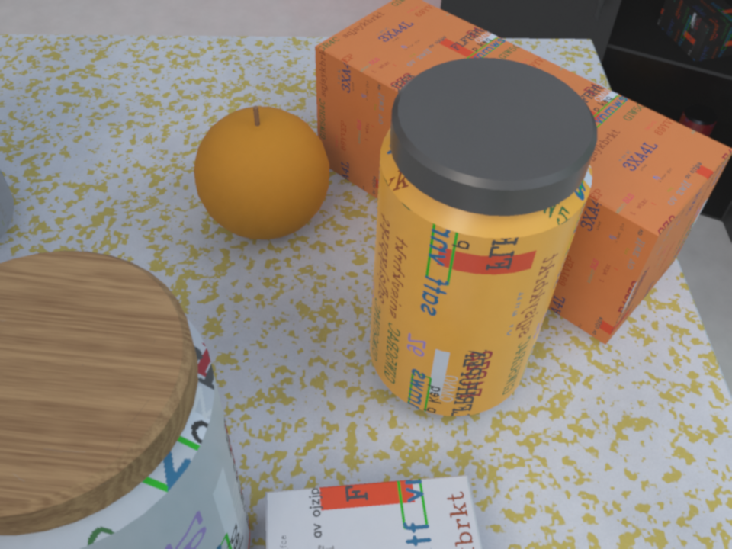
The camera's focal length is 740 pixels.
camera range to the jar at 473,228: 9.2in
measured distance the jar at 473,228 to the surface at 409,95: 2.0in
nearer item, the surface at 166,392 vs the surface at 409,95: The surface at 166,392
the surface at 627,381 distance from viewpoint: 13.5in
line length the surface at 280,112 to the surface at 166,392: 8.5in
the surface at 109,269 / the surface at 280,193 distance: 6.0in
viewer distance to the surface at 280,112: 14.4in
